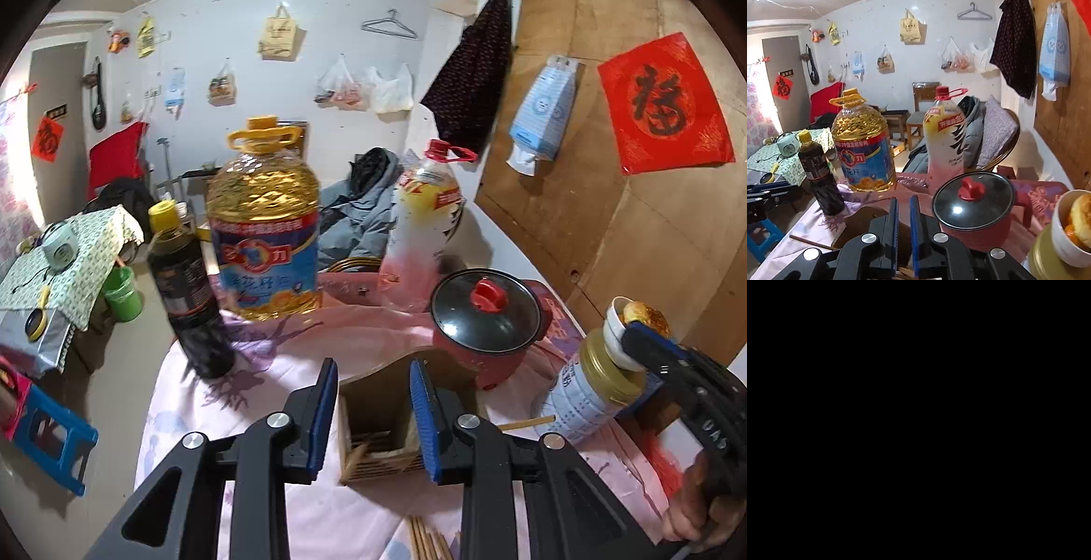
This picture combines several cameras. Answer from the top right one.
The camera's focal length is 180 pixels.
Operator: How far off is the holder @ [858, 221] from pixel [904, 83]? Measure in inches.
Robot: About 93.2 inches apart.
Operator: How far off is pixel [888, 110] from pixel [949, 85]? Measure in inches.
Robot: About 36.7 inches apart.
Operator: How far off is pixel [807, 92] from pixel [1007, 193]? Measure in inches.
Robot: About 130.9 inches apart.
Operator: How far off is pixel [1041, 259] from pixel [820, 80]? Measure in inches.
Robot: About 131.4 inches apart.
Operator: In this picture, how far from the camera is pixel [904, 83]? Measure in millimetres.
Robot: 2458 millimetres or so.
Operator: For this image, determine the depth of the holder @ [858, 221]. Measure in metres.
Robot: That's 0.277 metres.
